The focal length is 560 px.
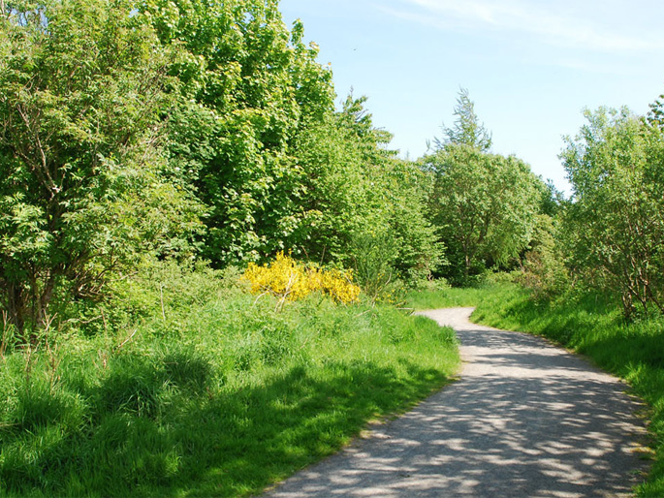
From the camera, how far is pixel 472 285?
37.5 m

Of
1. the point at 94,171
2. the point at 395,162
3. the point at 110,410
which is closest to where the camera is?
the point at 110,410

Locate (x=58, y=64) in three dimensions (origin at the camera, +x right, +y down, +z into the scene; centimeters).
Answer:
(-371, -252, 784)

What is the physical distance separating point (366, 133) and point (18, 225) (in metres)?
20.8

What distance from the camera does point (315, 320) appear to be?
35.3 feet

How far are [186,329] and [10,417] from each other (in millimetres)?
3054

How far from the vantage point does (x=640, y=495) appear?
4.54 metres

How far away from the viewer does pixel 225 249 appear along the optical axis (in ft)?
49.8

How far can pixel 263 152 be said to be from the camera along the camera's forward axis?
15739mm

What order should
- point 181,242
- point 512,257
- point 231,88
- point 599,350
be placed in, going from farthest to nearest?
point 512,257 > point 231,88 > point 599,350 > point 181,242

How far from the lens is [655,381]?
28.0ft

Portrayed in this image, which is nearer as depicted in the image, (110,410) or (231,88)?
(110,410)

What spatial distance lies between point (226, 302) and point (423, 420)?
4574 mm

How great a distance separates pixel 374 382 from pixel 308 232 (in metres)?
9.51

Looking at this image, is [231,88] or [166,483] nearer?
[166,483]

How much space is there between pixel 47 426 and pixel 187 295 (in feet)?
14.8

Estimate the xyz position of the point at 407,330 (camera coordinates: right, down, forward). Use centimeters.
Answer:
(169, 182, 1235)

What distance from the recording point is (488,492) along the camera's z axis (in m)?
4.65

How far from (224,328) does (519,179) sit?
34.6 m

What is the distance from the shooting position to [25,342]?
811cm

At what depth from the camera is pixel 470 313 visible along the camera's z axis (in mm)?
24755

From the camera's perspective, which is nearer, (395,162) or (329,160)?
(329,160)

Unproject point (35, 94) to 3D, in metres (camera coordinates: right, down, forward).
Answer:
(-3.81, -1.99, 7.43)
